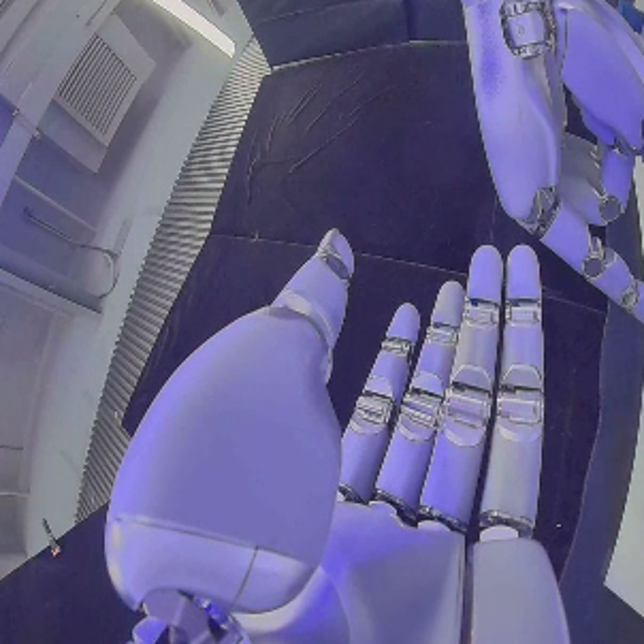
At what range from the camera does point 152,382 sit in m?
0.97

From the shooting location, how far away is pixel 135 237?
4.650 feet

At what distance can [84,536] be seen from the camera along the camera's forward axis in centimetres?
58.1

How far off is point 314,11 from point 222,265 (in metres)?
0.97

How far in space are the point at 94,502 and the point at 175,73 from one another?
2271mm

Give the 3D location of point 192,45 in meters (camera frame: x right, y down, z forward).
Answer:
(-1.001, -1.767, 1.775)

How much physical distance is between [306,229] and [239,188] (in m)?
0.40

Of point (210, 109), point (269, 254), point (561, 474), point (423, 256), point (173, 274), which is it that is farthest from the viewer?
point (210, 109)

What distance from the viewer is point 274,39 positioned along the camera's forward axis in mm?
1137

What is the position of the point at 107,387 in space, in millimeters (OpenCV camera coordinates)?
(-1042, 247, 1163)

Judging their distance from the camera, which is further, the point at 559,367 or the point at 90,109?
the point at 90,109

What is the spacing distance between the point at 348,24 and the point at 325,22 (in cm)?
10.5

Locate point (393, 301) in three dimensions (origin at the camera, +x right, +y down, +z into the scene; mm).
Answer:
(180, -41, 717)

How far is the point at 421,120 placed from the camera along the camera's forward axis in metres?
0.84

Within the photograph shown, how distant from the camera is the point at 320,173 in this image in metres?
0.94

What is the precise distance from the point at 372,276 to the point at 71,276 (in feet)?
5.90

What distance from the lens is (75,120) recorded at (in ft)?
4.09

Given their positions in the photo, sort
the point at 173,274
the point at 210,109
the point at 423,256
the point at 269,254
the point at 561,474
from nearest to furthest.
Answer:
1. the point at 561,474
2. the point at 423,256
3. the point at 269,254
4. the point at 173,274
5. the point at 210,109

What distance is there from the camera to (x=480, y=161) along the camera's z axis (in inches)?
28.18

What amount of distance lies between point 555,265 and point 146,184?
1.97m

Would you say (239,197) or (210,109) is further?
(210,109)

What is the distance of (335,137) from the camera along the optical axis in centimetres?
96.2

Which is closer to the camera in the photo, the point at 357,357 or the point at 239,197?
the point at 357,357
